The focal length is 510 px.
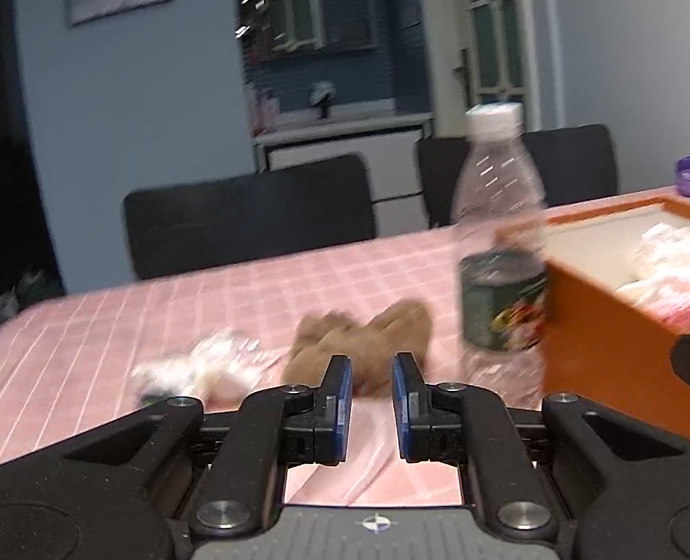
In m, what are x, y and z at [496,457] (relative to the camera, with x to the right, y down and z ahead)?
(0.023, 0.028, 0.074)

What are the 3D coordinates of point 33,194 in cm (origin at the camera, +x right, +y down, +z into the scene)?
(-219.3, -56.0, 306.5)

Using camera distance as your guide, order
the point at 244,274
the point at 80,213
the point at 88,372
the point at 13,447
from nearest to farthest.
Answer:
1. the point at 13,447
2. the point at 88,372
3. the point at 244,274
4. the point at 80,213

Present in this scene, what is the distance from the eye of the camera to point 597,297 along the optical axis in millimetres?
265

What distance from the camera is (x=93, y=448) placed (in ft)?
0.25

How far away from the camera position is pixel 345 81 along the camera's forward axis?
2421 mm

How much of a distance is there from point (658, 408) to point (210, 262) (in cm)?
65.4

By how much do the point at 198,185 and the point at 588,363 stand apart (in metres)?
0.65

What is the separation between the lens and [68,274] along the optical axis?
1.91 meters

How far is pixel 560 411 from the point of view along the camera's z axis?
88 mm

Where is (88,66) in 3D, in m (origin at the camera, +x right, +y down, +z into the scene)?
(-0.995, -0.793, 1.650)

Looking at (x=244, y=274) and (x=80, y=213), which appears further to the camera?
(x=80, y=213)

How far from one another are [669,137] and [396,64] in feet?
5.67

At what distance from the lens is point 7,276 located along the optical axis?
2.71 meters

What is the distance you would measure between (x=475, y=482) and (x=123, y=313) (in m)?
0.63

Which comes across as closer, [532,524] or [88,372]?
[532,524]

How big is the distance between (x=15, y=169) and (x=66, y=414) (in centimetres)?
330.1

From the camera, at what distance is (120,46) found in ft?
5.43

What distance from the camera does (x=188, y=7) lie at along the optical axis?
165.9cm

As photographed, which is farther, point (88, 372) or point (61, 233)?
point (61, 233)

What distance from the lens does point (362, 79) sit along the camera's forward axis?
7.993ft

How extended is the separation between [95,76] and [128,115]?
8.28 inches

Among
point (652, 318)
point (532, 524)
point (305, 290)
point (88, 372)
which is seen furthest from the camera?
point (305, 290)
